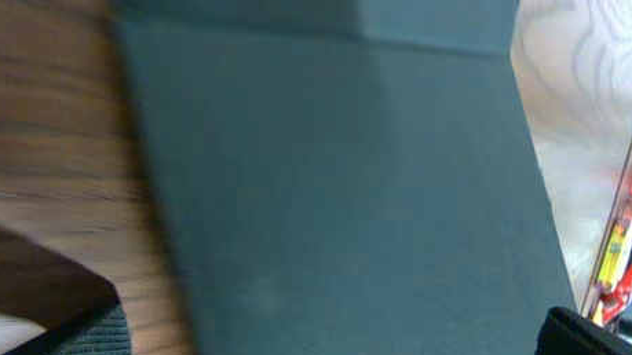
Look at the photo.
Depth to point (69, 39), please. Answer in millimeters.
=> Approximately 78 millimetres.
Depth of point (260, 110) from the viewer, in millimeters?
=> Approximately 112 millimetres.
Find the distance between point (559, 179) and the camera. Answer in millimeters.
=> Approximately 400 millimetres.
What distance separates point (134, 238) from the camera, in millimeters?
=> Approximately 98 millimetres.
